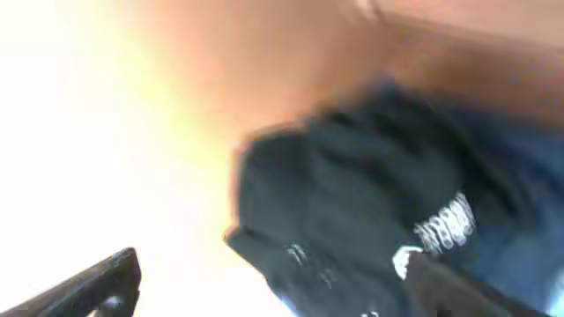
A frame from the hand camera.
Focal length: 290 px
depth order the small white printed logo seen at [445, 224] vs point [447, 121] - farther = point [447, 121]
the crumpled navy fabric garment seen at [353, 202] depth from viewpoint = 231 mm
viewer distance to point [554, 176] = 221 mm
shallower of point [37, 144] and point [367, 226] = point [367, 226]
Euclidean distance point [344, 158] to point [554, 176] = 162 mm
camera-to-point [377, 45] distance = 467 mm
depth at point [344, 158] = 253 mm
point [152, 104] camera distance = 389 mm
